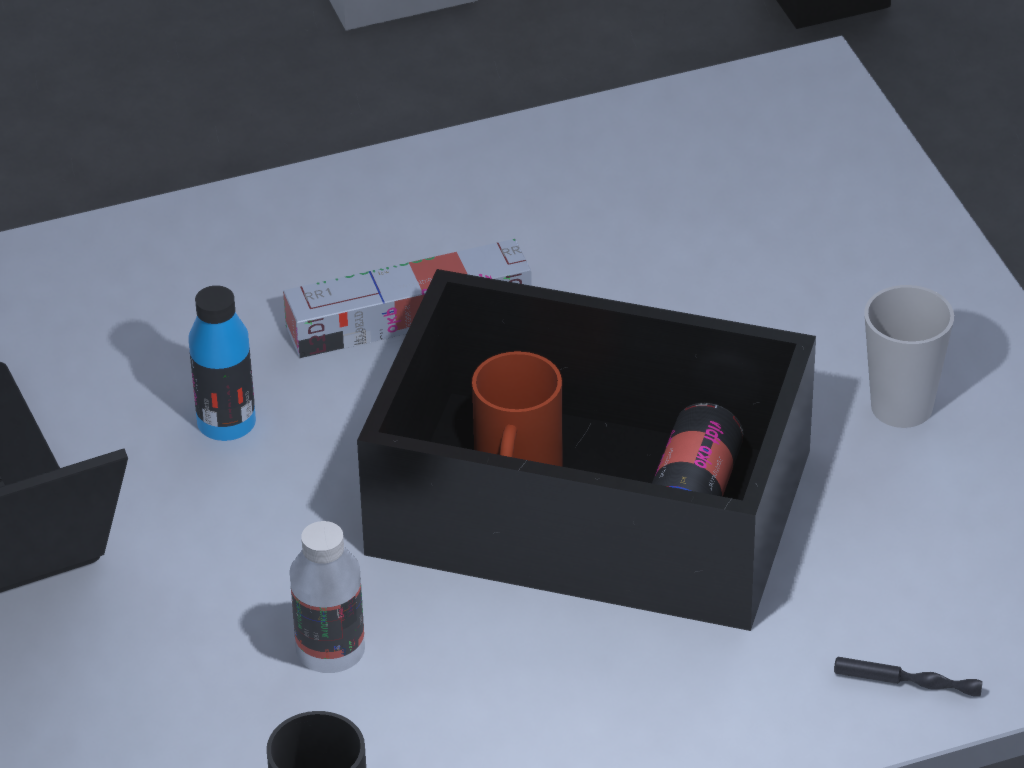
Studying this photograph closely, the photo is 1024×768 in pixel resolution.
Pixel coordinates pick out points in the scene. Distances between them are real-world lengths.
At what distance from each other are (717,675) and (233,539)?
390 millimetres

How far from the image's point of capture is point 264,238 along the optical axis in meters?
2.959

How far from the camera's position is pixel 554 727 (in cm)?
255.0

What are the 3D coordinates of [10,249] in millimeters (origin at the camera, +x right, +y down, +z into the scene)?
(-418, -112, 2953)

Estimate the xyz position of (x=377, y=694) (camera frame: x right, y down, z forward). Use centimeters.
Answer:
(-9.8, 22.6, 257.6)

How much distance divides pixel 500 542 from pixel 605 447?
6.63 inches

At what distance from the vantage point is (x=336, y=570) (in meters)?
2.536

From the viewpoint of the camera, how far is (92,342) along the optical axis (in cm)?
286.6

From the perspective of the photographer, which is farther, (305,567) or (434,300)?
(434,300)

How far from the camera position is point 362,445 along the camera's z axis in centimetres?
260.3

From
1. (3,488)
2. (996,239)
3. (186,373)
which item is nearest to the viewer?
(3,488)

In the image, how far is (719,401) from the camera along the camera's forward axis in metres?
2.733

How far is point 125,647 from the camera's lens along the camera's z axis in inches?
102.95

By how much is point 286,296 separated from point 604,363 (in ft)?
0.912

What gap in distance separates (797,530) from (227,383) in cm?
45.3

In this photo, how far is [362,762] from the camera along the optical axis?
2.381 m
